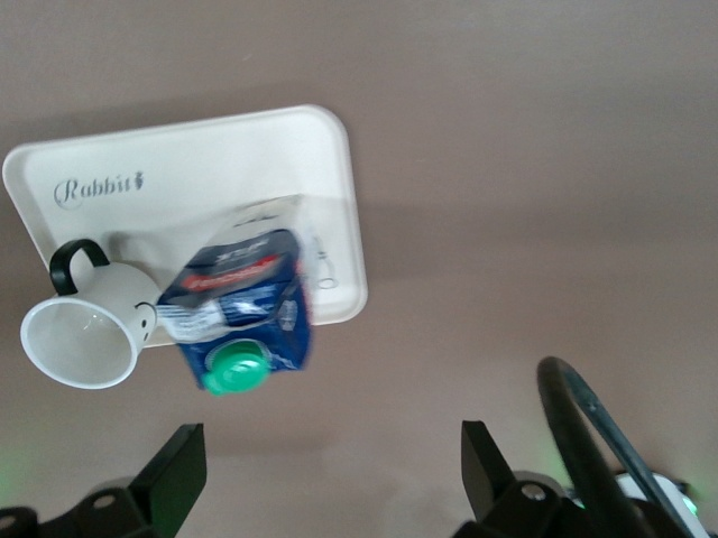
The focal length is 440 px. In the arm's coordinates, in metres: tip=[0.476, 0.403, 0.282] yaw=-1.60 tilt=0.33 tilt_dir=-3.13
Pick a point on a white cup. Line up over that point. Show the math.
White cup: pixel (85, 335)
Where the gripper would land: (342, 205)
Offset right in the image ≈ -0.257 m
Offset up in the image ≈ -0.116 m
Image right, in the arm's axes = (cos(yaw), sin(yaw)) = (cos(-1.60), sin(-1.60)) = (-0.029, -1.000)
Image up, in the arm's axes = (-sin(yaw), cos(yaw)) = (1.000, -0.029)
Move = offset right × image right + offset up × image up = -0.257 × (-0.029, -1.000) + (-0.116) × (1.000, -0.029) = (-0.109, 0.260) m
Goal = tip + move = (0.476, 0.403) + (-0.109, 0.260) = (0.367, 0.663) m
Length of the move = √((-0.109)² + 0.260²) = 0.282 m
Lined up already (within 0.02 m)? 0.282 ≥ 0.02, so no
